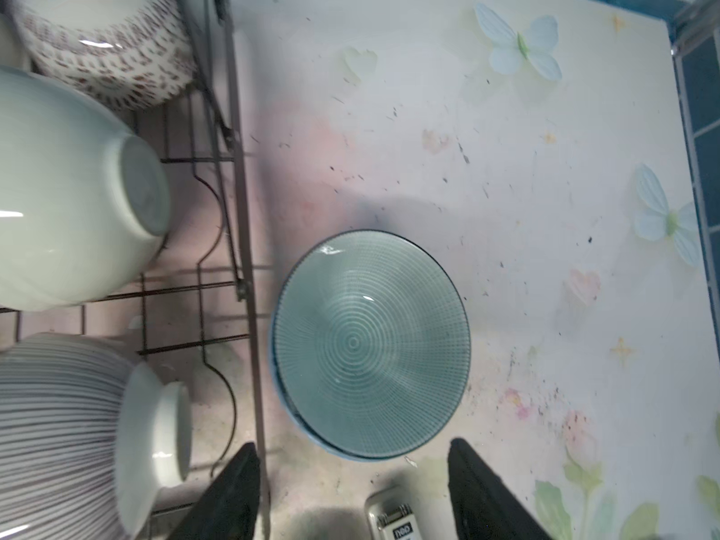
### Depth reading at the point at (375, 179)?
a) 0.397 m b) 0.281 m
b

### how far away is the point at (273, 165) from the camera in this shot
a) 0.263 m b) 0.837 m c) 0.469 m d) 0.147 m
a

### From where this photo was taken, how far away is the point at (596, 172)?
a) 0.336 m b) 0.690 m c) 2.904 m d) 1.415 m
a

### Depth estimate for the point at (175, 296), please.
a) 0.450 m b) 0.223 m
b

### Looking at this photo, what's the depth of the point at (219, 209)?
a) 0.105 m b) 0.160 m c) 0.245 m
c

### Any idea how far the point at (273, 165) is from the point at (219, 209)?
a) 0.026 m b) 0.058 m
b

### Tell me how far into the scene the point at (123, 236) sits, measured from the camera.
a) 0.074 m b) 0.151 m
b

### The point at (448, 226) is how far from the camera?
a) 0.093 m b) 0.286 m c) 0.163 m
b

